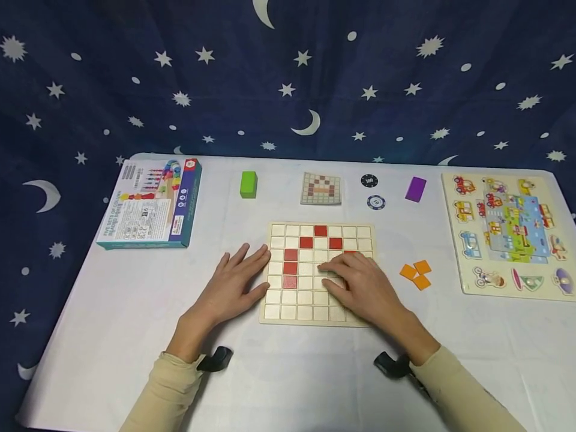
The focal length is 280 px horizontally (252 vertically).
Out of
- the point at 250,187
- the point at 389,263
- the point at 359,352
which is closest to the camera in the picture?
the point at 359,352

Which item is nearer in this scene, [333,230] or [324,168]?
[333,230]

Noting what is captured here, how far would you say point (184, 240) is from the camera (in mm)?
571

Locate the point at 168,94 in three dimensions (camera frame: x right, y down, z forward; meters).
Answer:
(-0.218, -0.245, 0.517)

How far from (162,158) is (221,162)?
0.131 meters

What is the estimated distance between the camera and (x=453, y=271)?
530mm

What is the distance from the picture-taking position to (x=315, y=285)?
531mm

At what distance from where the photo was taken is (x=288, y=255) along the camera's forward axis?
55.9cm

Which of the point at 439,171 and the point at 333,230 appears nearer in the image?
the point at 333,230

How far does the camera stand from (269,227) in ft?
1.944

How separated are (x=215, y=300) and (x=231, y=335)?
0.097 metres

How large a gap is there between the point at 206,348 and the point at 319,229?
319 mm

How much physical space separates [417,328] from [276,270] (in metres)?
0.264

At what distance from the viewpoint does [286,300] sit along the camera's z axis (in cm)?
52.0

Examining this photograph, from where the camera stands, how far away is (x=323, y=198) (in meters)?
0.621

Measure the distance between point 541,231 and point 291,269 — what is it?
1.699 ft

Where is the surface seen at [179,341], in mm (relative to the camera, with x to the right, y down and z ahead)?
(-161, 206, 420)

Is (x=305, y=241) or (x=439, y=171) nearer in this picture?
(x=305, y=241)

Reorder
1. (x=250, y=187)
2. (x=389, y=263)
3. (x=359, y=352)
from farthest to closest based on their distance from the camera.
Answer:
(x=250, y=187), (x=389, y=263), (x=359, y=352)

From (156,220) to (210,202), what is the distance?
0.387ft

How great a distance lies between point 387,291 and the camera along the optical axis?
1.459 feet

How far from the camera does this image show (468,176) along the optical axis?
628 mm

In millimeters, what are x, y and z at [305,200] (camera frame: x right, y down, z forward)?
(39, -39, 622)
